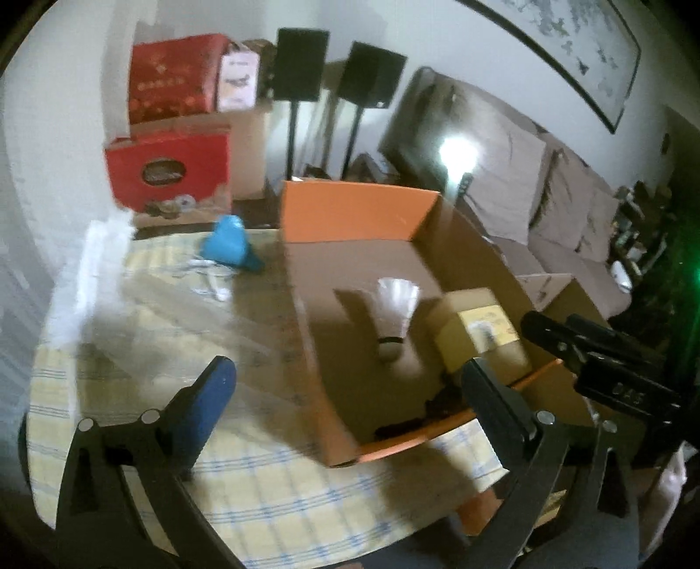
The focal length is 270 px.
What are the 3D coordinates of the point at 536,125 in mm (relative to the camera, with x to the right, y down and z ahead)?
(914, -762, 904)

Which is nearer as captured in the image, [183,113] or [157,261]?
[157,261]

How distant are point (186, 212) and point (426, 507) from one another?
71.8cm

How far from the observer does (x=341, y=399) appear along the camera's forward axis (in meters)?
0.239

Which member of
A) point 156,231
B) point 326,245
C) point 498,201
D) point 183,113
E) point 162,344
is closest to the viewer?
point 162,344

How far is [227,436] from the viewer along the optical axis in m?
0.191

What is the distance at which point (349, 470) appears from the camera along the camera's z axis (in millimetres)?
194

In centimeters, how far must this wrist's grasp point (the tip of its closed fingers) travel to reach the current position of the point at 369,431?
13.8

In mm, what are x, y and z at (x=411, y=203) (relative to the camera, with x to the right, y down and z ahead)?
(95, -117, 381)

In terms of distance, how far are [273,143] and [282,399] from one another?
928 millimetres

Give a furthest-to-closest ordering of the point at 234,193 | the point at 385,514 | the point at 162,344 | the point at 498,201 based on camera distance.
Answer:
the point at 498,201, the point at 234,193, the point at 162,344, the point at 385,514

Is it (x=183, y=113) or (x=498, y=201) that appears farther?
(x=498, y=201)

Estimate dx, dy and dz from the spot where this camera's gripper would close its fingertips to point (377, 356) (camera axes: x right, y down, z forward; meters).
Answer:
(0.032, 0.044, 0.149)

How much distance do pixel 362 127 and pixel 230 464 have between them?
1.133 meters

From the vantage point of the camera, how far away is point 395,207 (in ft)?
1.237

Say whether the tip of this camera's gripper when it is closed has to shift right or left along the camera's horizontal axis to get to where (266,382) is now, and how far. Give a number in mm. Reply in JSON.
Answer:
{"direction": "left", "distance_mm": 76}

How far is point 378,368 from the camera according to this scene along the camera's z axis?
271 millimetres

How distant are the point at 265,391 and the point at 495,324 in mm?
248

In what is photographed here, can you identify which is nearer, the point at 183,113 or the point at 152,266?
the point at 152,266

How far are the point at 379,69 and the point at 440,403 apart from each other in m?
0.850

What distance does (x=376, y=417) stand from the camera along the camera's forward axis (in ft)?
0.766

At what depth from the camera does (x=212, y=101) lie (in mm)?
477

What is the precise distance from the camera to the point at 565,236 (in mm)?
1132

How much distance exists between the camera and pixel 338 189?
0.328 m

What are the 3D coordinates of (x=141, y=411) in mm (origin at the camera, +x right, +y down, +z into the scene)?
(-191, 120, 176)

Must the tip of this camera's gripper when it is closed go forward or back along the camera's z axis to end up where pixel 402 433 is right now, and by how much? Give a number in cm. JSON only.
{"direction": "forward", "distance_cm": 8.6}

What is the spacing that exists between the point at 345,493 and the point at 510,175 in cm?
111.3
